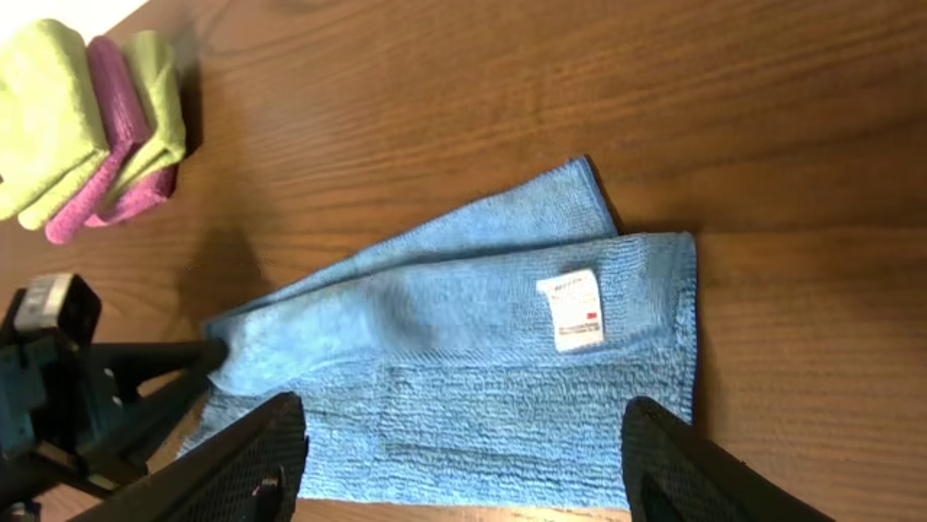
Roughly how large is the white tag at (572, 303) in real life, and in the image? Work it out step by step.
Physical size ≈ 3.1 cm
Edges: (565, 275), (583, 347)
Apparent size = sqrt((583 - 565)^2 + (347 - 275)^2) = 74 px
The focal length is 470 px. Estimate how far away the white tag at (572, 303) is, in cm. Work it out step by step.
Depth = focal length * physical size / apparent size = 470 * 3.1 / 74 = 19.7 cm
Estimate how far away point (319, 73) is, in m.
0.334
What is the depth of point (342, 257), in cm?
29.1
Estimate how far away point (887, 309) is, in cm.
15.3
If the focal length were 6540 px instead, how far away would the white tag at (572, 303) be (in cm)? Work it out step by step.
Depth = focal length * physical size / apparent size = 6540 * 3.1 / 74 = 274.0 cm
